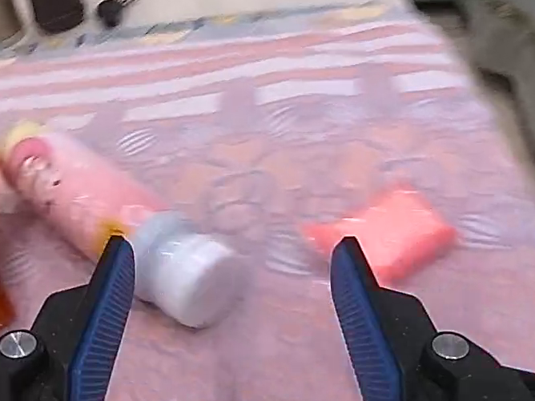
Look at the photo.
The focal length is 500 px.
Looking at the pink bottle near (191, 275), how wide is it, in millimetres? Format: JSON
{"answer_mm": 42}
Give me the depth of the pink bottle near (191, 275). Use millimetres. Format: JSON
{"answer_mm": 199}
